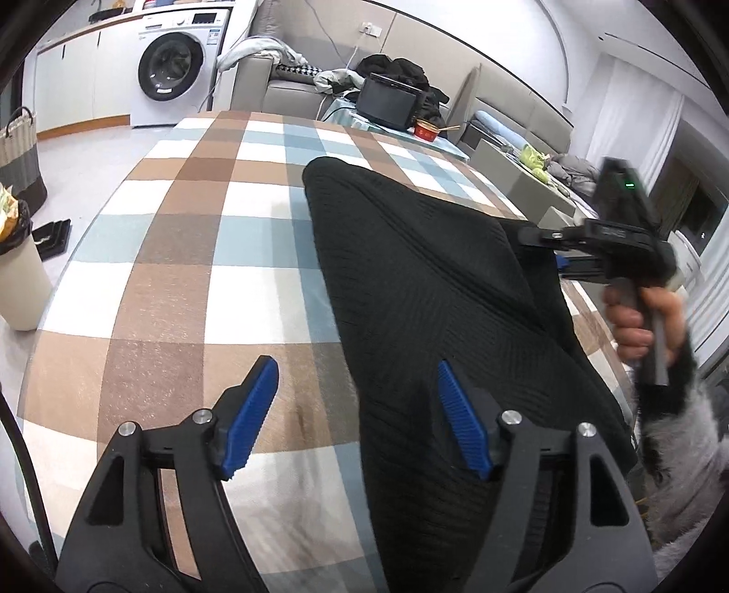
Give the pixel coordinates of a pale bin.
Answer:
(21, 283)

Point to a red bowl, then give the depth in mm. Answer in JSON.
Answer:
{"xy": [426, 132], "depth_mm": 1250}

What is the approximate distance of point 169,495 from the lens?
0.297 feet

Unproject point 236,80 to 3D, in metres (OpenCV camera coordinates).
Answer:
(-0.797, -1.400, 1.372)

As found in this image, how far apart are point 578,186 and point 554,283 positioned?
3021mm

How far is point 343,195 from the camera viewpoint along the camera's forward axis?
0.760 feet

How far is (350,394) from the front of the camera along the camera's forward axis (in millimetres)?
171

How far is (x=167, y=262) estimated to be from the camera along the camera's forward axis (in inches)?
7.45

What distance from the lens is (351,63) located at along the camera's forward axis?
73.30 inches

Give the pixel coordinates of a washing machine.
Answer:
(176, 73)

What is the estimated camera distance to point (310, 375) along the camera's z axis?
0.563 ft

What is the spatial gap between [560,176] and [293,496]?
333.1 cm

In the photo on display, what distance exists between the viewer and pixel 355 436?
15.2 cm

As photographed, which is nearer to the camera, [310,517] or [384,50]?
[310,517]

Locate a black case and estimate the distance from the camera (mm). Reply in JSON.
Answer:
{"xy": [387, 107], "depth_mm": 1144}

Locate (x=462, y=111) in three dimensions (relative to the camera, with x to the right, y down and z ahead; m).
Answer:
(1.139, -1.901, 2.411)

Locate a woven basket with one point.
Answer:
(18, 155)

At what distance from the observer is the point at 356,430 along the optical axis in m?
0.155

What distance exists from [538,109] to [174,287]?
4129 millimetres

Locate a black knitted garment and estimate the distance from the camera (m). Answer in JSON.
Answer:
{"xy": [424, 292], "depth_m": 0.201}

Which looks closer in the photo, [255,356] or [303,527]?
[303,527]

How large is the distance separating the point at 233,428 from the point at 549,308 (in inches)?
11.76

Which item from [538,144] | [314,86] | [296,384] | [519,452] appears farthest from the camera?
[538,144]
